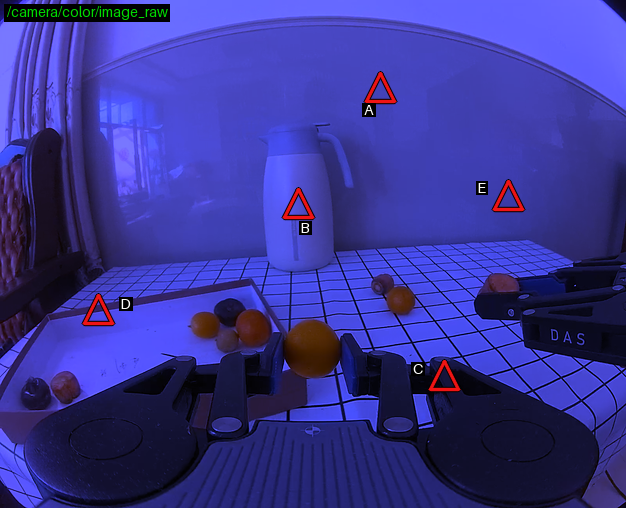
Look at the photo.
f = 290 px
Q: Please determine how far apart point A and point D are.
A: 69.5 cm.
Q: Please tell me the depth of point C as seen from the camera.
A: 8.3 cm.
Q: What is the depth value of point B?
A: 50.5 cm.
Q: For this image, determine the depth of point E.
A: 65.2 cm.
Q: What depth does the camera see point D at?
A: 32.9 cm.
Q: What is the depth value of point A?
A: 56.1 cm.
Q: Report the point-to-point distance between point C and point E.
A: 78.9 cm.
